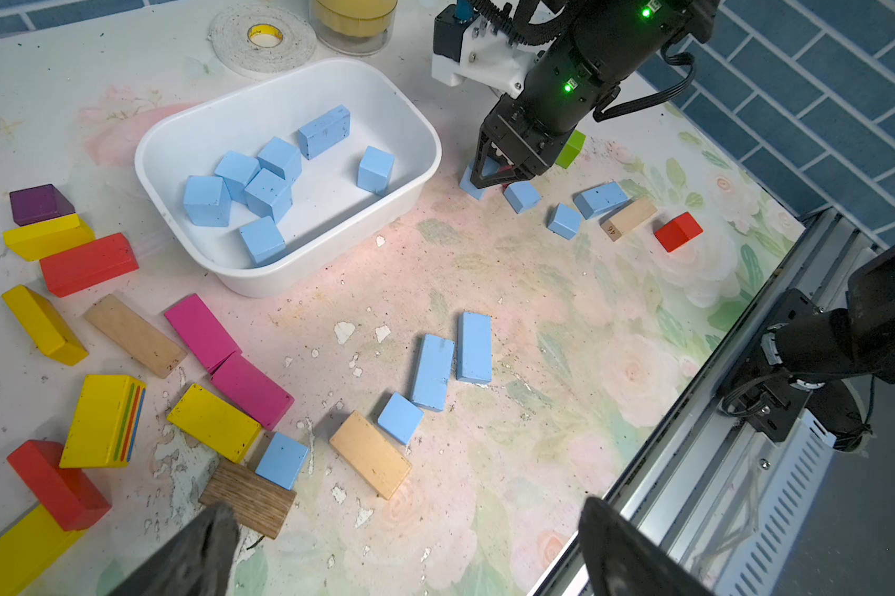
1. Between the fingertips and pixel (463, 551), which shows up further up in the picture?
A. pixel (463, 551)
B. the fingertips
B. the fingertips
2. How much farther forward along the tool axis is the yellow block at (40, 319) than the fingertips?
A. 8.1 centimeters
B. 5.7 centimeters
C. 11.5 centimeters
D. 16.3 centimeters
D. 16.3 centimeters
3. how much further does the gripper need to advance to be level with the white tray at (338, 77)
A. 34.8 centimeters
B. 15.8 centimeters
A. 34.8 centimeters
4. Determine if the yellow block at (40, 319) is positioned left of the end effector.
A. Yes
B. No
A. Yes
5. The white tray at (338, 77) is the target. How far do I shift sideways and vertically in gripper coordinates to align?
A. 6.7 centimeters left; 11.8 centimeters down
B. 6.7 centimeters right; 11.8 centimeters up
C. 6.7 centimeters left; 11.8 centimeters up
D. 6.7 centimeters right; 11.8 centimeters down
C. 6.7 centimeters left; 11.8 centimeters up
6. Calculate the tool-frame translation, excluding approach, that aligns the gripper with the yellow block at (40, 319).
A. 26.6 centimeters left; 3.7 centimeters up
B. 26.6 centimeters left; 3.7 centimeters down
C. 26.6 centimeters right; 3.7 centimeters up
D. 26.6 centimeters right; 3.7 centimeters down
B. 26.6 centimeters left; 3.7 centimeters down
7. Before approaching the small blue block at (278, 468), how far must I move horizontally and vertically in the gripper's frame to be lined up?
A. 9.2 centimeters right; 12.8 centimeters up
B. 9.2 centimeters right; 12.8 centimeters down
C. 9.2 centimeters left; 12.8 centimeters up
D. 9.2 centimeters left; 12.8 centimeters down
D. 9.2 centimeters left; 12.8 centimeters down
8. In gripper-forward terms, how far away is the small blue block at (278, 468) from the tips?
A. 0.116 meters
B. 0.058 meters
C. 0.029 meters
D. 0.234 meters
A. 0.116 meters
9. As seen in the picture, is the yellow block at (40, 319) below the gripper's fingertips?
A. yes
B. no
B. no
